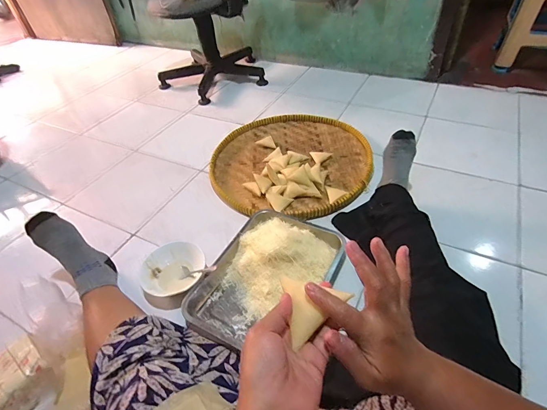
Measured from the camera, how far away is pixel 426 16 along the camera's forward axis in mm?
1284

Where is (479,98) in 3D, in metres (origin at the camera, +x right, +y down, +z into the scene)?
(0.816, -0.421, 1.256)

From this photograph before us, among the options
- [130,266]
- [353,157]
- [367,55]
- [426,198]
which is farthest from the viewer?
[367,55]

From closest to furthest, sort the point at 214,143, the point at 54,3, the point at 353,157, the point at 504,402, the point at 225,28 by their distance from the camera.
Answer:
the point at 504,402
the point at 353,157
the point at 214,143
the point at 225,28
the point at 54,3

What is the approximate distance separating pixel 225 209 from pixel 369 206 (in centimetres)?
40.3

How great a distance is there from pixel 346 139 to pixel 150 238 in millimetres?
719

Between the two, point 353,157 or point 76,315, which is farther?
point 353,157

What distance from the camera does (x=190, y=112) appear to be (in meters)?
1.37

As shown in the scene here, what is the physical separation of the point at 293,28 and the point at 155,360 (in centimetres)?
152.8

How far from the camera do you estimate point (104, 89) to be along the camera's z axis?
1.81 metres

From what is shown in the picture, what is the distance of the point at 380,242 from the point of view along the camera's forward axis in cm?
32.8

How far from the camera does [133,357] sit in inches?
20.93

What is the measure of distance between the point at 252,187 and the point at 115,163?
521 mm

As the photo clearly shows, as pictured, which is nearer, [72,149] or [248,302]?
[248,302]

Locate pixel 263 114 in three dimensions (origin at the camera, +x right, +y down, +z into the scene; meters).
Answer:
(-0.045, -0.386, 1.366)

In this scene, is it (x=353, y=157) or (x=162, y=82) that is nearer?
(x=353, y=157)

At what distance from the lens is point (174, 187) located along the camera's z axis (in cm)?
101.6

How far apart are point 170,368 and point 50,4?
8.147 ft

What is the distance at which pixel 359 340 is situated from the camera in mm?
309

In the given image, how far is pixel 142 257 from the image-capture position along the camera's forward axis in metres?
0.83

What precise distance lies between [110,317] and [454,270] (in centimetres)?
74.1

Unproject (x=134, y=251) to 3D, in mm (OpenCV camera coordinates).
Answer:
(-361, 120, 847)

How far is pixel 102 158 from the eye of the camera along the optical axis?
115.7 centimetres
